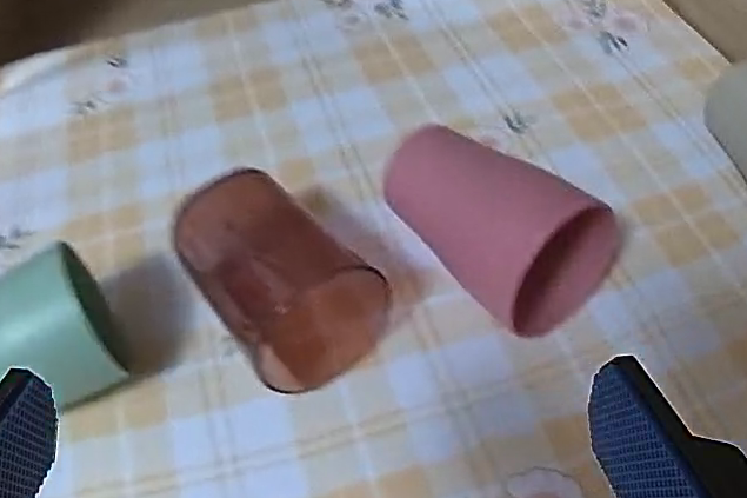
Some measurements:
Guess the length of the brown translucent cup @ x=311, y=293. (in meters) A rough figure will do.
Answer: 0.11 m
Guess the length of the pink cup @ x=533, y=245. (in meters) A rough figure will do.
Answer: 0.12 m
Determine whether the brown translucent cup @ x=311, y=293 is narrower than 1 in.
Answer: no
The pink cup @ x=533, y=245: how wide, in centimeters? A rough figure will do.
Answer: 6 cm
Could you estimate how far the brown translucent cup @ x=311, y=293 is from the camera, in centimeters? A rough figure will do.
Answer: 29 cm
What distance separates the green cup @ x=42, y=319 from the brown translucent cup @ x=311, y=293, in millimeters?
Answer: 118 mm
